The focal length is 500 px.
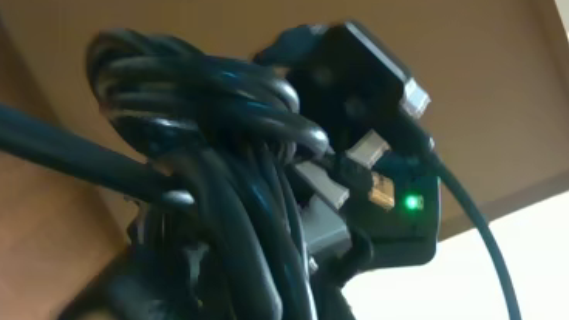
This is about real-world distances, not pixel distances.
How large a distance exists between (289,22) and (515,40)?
14.06 inches

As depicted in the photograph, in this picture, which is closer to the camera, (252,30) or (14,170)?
(14,170)

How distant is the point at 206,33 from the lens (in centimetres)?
80.5

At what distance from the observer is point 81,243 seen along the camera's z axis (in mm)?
763

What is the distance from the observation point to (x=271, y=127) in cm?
10.9

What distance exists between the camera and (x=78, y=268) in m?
0.731

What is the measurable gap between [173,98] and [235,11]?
2.363ft

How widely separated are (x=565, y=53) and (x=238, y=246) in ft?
2.647

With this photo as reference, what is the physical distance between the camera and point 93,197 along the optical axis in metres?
0.848

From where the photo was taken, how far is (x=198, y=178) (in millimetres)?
99

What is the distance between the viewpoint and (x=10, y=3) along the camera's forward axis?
2.656 ft

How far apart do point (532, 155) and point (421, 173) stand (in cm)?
63.2

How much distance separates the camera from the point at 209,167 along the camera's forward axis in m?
0.100

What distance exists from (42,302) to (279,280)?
2.106ft

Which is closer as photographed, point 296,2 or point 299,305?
point 299,305

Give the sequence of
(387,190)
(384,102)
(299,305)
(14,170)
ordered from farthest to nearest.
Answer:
(14,170) > (387,190) > (384,102) > (299,305)

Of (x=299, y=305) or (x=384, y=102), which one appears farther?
(x=384, y=102)

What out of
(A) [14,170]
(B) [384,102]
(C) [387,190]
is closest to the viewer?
(B) [384,102]

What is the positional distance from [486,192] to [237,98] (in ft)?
2.663

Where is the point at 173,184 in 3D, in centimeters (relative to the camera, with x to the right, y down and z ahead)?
(-2.2, 0.5, 10.3)

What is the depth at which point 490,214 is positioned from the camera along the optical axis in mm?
843

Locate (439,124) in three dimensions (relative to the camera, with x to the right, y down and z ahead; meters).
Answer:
(0.255, -0.059, 0.816)

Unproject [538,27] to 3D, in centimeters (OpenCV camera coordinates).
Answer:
(39.8, -20.8, 76.2)
